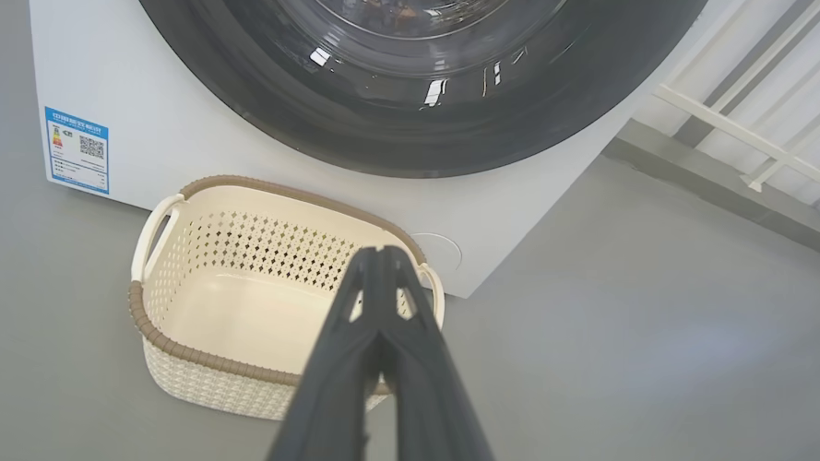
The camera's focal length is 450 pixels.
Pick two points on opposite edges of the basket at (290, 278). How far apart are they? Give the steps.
Real size ≈ 23.2 cm
Endpoints: (257, 417), (311, 193)
Size in the image = √((311 − 257)² + (417 − 193)²) = 230 px
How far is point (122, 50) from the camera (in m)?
0.414
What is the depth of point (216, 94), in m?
0.410
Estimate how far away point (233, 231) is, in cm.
52.8
